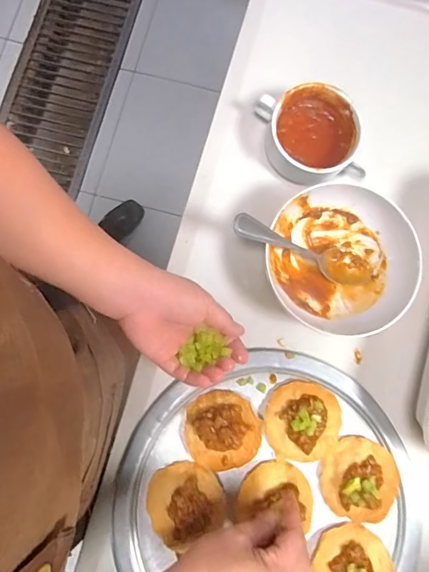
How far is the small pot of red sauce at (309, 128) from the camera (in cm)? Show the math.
Edge pixels: (255, 115), (357, 115)
Actual span ≈ 11.8 cm
Span in pixels = 357 - 255 = 102 px
Focal length ≈ 440 px
Depth = focal length × actual span / span in pixels = 440 × 11.8 / 102 = 50.9 cm
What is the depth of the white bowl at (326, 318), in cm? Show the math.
Edge pixels: (265, 259), (422, 259)
Actual span ≈ 17.1 cm
Span in pixels = 422 - 265 = 157 px
Depth = focal length × actual span / span in pixels = 440 × 17.1 / 157 = 47.9 cm
